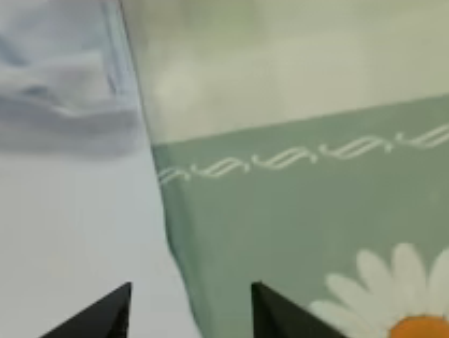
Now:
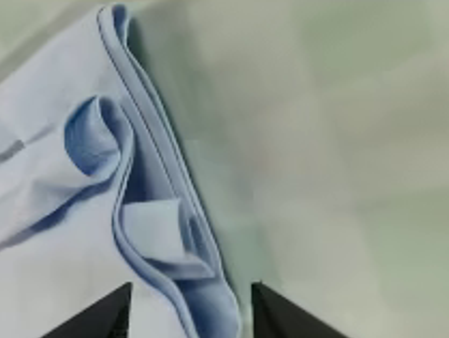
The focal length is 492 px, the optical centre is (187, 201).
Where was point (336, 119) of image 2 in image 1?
out of view
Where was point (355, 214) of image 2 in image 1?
out of view
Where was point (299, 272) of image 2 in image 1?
[278, 17]
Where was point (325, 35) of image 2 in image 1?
out of view
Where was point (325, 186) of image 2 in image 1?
out of view
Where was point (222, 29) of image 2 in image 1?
out of view
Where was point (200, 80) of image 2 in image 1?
out of view
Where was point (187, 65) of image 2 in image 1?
out of view
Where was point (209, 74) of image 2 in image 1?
out of view
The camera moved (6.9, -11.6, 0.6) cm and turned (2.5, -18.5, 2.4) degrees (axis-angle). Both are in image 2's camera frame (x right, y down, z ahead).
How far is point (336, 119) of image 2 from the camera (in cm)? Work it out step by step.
In image 1: out of view, so can't triangulate
Estimated depth ~ 18.3 cm
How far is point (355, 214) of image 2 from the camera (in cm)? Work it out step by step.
In image 1: out of view, so can't triangulate
Estimated depth ~ 19.1 cm
